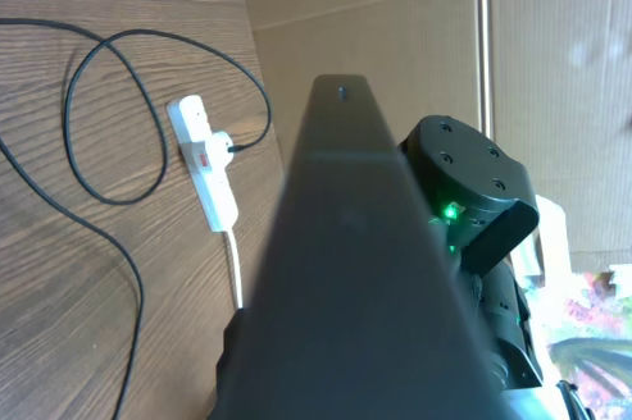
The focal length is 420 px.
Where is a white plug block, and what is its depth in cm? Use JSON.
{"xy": [204, 145], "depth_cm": 58.4}
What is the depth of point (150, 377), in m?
0.507
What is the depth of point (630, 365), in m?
0.942
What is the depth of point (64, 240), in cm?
40.7
